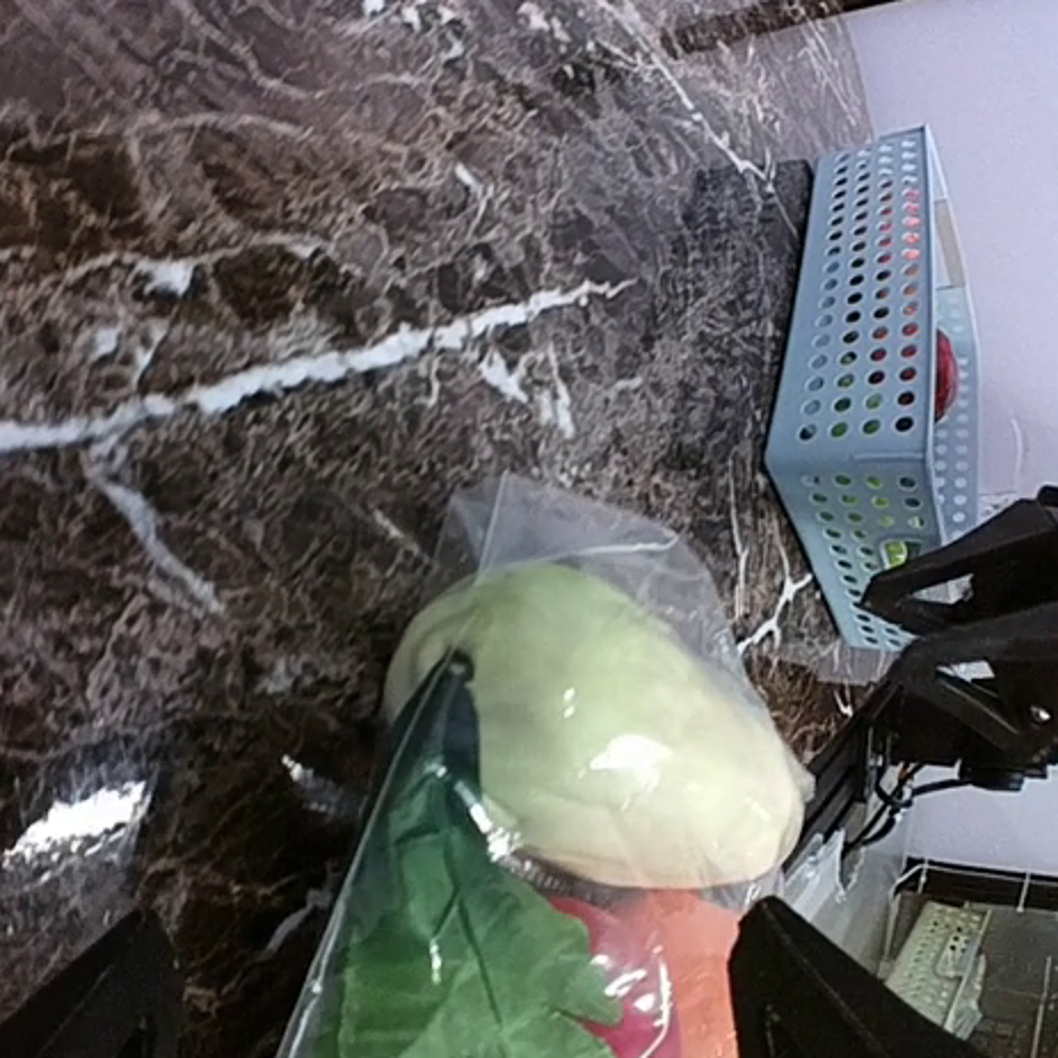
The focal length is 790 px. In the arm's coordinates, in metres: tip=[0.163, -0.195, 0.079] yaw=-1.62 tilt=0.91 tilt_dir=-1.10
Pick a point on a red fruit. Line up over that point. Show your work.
Red fruit: at (645, 1043)
Going straight down, the gripper lands at: (188, 819)
Offset right in the picture ~ 0.049 m
Offset up in the picture ~ -0.046 m
Picture right, in the arm's axes = (cos(yaw), sin(yaw)) = (cos(-1.62), sin(-1.62)) = (-0.049, -0.999)
Picture up, in the arm's axes = (-sin(yaw), cos(yaw)) = (0.999, -0.049)
Move = offset right * picture right + offset up * picture up = 0.049 * (-0.049, -0.999) + (-0.046) * (0.999, -0.049) = (-0.048, -0.047) m
Goal = tip + move = (0.163, -0.195) + (-0.048, -0.047) = (0.115, -0.242) m
Distance to move = sqrt((-0.048)**2 + (-0.047)**2) = 0.067 m
Lined up before moving (within 0.02 m)? 0.067 >= 0.02, so no
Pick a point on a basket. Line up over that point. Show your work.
Basket: at (874, 476)
Going straight down, the gripper lands at: (188, 819)
Offset right in the picture ~ 0.285 m
Offset up in the picture ~ 0.073 m
Picture right, in the arm's axes = (cos(yaw), sin(yaw)) = (cos(-1.62), sin(-1.62)) = (-0.049, -0.999)
Picture up, in the arm's axes = (-sin(yaw), cos(yaw)) = (0.999, -0.049)
Move = offset right * picture right + offset up * picture up = 0.285 * (-0.049, -0.999) + 0.073 * (0.999, -0.049) = (0.059, -0.288) m
Goal = tip + move = (0.163, -0.195) + (0.059, -0.288) = (0.222, -0.483) m
Distance to move = sqrt(0.059**2 + (-0.288)**2) = 0.294 m
Lined up before moving (within 0.02 m)? 0.294 >= 0.02, so no
